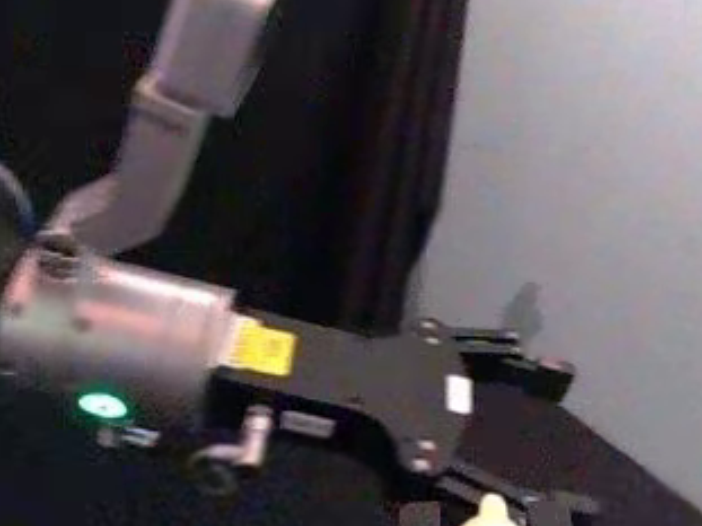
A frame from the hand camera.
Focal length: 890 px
Q1. the depth at pixel (323, 77)? A rough figure will do.
A1. 958 millimetres

Q2. Estimate the true distance between pixel (111, 10) and pixel (16, 41). A rough figure will do.
A2. 91 millimetres

Q3. From the camera, how far is pixel (244, 468)? A rough figure will do.
A3. 312 millimetres

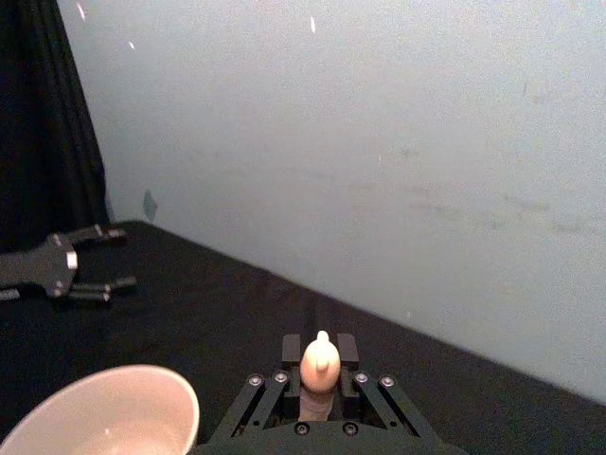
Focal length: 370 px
Q4. the depth at pixel (225, 151)? A rough figure will do.
A4. 604 millimetres

Q5. Estimate the true distance between pixel (343, 116) and pixel (436, 154). A rough figure will do.
A5. 121 millimetres

Q6. From the camera, how far is pixel (436, 154)? A rough figure will do.
A6. 391 millimetres

